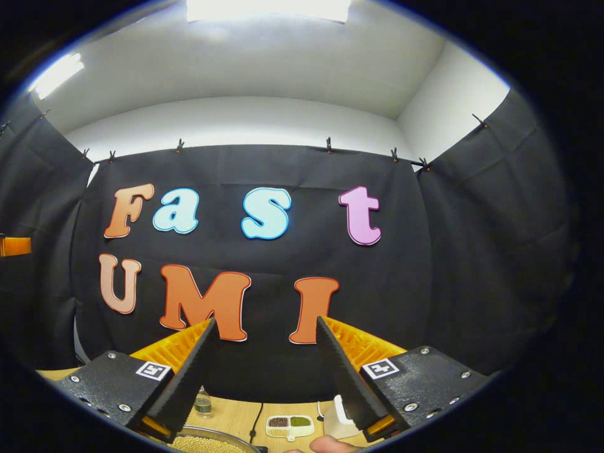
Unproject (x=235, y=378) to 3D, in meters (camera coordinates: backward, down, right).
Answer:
(-0.472, 0.557, -0.186)

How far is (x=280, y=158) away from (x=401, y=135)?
2.001 m

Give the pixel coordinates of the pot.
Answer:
[205,442]

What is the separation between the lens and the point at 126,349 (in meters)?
0.440

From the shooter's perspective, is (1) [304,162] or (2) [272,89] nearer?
(1) [304,162]

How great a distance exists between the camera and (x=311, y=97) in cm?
194.4

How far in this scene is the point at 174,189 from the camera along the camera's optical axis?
2.527 ft

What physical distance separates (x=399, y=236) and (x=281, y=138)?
129.2 cm

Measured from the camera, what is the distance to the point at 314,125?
180.0cm

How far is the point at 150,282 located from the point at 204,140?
1.388m

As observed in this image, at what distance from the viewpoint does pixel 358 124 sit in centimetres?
198.8

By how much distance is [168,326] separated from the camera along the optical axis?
0.508 m

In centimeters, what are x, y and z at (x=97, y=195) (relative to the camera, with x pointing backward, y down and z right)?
(-69.6, -24.1, -107.8)

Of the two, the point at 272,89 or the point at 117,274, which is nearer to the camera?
the point at 117,274

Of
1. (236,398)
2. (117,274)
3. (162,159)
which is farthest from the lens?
(162,159)

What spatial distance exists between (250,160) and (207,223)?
0.388 metres

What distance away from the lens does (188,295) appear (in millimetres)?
569

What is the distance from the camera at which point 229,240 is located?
2.265 ft
